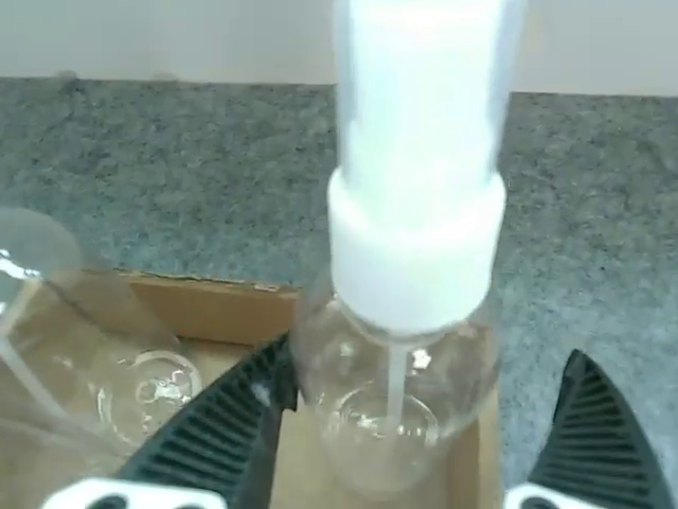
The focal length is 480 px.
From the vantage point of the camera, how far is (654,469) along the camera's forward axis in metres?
0.08

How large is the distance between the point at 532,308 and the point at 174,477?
0.14 metres

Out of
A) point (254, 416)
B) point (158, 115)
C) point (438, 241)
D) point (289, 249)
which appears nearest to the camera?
point (438, 241)

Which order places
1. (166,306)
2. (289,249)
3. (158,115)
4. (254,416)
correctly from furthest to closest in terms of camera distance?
(158,115), (289,249), (166,306), (254,416)

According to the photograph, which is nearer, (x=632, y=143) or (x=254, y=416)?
(x=254, y=416)

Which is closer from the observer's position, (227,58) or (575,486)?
(575,486)

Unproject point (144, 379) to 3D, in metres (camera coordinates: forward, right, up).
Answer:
(0.177, -0.076, -0.046)

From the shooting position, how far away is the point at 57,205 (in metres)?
0.23

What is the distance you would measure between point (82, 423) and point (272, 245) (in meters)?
0.10

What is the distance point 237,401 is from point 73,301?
107mm

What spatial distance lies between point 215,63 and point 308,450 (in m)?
0.21

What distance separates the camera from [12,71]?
286 millimetres

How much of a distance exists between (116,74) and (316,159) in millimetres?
140

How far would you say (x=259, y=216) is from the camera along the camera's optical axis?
21.7 cm

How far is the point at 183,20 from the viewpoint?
0.812 feet

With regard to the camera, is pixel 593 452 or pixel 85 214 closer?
pixel 593 452

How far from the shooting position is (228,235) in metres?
0.21

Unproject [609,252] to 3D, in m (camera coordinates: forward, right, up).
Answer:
(0.194, 0.105, 0.001)

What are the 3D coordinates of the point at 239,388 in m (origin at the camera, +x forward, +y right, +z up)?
(0.096, -0.022, -0.027)

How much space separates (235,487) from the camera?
79 millimetres

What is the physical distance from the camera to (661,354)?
0.560ft

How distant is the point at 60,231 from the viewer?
221 millimetres

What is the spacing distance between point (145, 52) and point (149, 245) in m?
0.12
